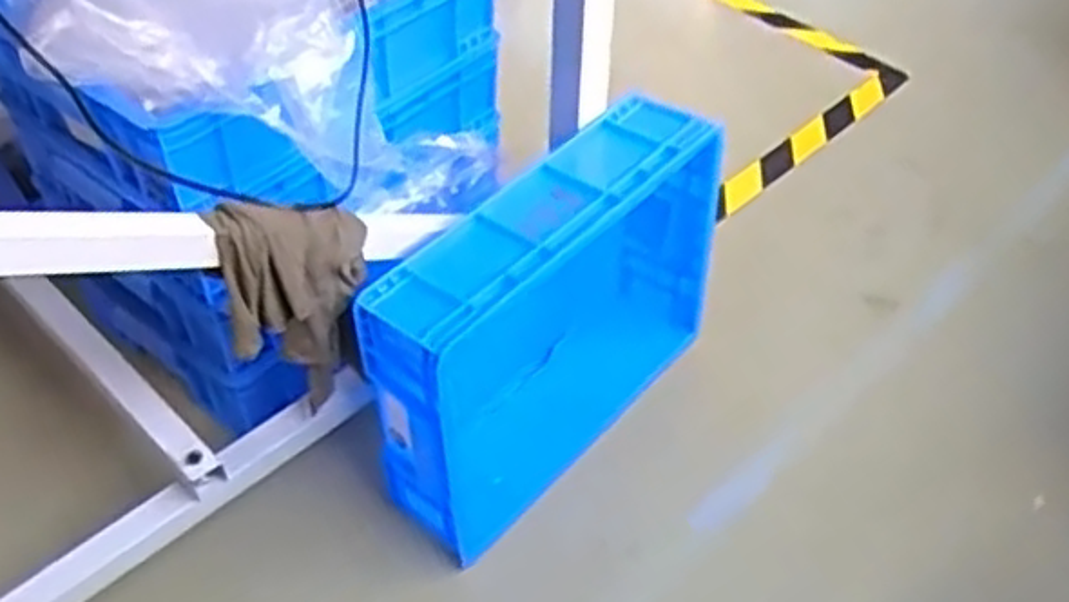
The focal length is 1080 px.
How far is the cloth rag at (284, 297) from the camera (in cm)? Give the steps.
Opposite edges: (312, 208), (312, 413)
Real size ≈ 17.3 cm
Apparent size = 413 − 208 = 205 px
Depth = focal length × real size / apparent size = 1080 × 17.3 / 205 = 91.1 cm
